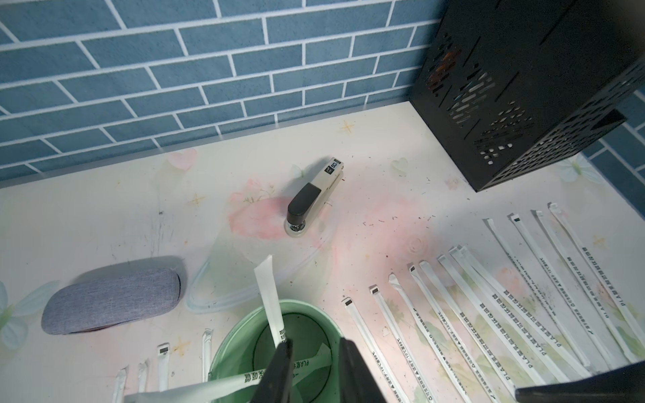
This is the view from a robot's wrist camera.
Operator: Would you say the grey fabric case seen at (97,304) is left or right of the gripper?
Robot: Left.
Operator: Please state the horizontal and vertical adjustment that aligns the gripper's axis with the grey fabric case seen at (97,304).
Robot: Left: 278 millimeters; down: 136 millimeters.
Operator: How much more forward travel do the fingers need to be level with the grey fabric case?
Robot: 148 millimeters.
